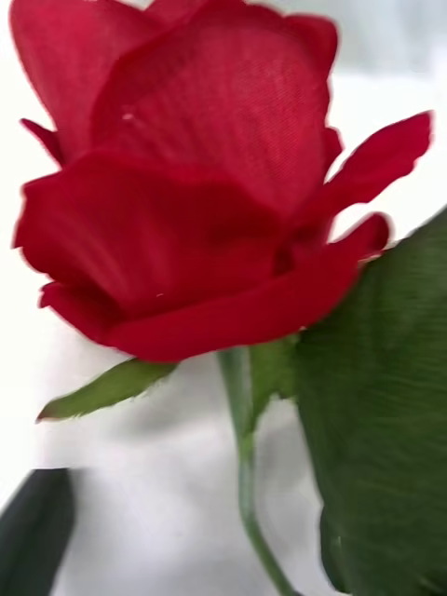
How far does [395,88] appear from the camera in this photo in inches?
5.69

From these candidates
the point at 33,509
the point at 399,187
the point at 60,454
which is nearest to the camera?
the point at 33,509

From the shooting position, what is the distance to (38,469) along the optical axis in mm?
102

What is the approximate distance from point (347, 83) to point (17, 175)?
0.408 ft

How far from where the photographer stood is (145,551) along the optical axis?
0.360ft

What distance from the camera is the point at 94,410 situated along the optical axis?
0.354 ft

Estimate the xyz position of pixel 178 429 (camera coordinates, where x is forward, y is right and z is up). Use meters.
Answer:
(0.115, -0.014, -0.042)

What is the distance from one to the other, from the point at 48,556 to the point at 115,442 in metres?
0.031

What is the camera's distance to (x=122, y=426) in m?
0.112

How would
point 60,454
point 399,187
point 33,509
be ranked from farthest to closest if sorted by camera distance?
1. point 399,187
2. point 60,454
3. point 33,509

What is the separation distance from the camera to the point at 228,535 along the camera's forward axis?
115 millimetres

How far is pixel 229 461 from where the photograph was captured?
0.117 m

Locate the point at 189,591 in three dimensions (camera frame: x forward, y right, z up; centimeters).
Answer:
(11.1, -1.0, -9.0)

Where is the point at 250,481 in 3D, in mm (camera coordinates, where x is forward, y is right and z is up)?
(118, 9, -60)

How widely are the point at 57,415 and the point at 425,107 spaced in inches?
6.97

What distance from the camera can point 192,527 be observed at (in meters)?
0.113

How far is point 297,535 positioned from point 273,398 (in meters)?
0.046

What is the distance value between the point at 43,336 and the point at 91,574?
0.235 ft

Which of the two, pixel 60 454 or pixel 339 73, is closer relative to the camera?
pixel 60 454

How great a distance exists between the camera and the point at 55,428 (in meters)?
0.108

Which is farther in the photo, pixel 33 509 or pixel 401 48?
pixel 401 48

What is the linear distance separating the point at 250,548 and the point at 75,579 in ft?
0.174

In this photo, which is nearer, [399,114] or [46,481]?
[46,481]
